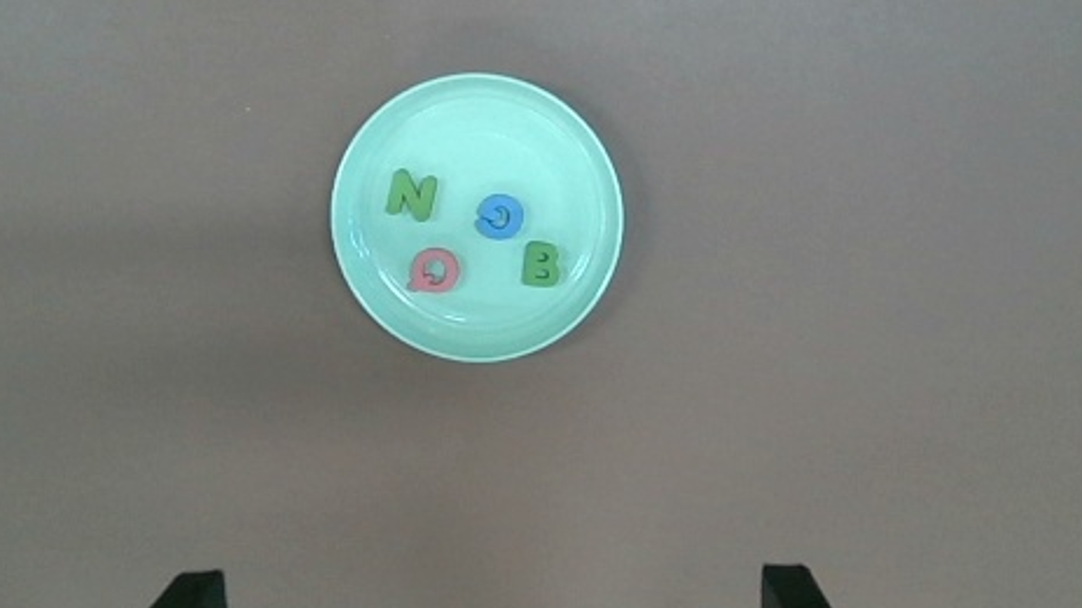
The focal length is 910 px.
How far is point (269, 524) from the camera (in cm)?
68.5
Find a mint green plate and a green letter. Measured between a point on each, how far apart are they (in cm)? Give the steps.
Mint green plate: at (473, 197), depth ~ 63.2 cm
Green letter: at (405, 192), depth ~ 62.9 cm
Gap in the image plane ~ 4.7 cm
Depth gap = 63.2 - 62.9 = 0.3 cm
Distance = sqrt(gap in the image plane**2 + depth gap**2) = sqrt(4.7**2 + 0.3**2) = 4.7 cm
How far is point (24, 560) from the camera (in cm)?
69.3
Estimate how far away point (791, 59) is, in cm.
61.6
